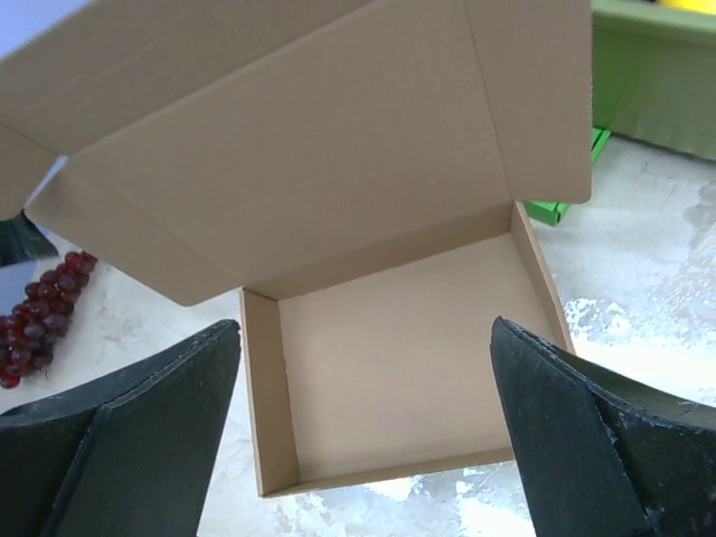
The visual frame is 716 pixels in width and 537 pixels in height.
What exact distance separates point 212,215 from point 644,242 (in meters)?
0.339

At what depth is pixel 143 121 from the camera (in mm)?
250

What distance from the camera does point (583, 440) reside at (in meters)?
0.085

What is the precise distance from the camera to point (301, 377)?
1.420 ft

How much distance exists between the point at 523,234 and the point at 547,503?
268mm

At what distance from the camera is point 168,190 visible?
29.6cm

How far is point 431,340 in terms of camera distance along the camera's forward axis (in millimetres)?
394

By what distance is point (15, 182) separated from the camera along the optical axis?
261mm

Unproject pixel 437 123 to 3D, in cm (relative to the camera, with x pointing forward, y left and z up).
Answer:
(27.0, -4.4, 9.3)

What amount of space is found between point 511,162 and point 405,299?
0.542 feet

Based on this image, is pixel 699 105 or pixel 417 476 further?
pixel 417 476

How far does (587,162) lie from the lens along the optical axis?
26.7 centimetres

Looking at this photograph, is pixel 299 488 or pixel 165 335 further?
pixel 165 335

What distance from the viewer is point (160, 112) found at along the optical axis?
24.6 cm

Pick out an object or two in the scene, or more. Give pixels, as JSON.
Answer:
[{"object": "small green box", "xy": [554, 208]}]

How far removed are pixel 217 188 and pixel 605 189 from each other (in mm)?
315

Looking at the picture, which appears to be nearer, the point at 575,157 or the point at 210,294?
the point at 575,157

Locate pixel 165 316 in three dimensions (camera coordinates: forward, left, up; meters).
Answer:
(0.523, 0.241, -0.048)
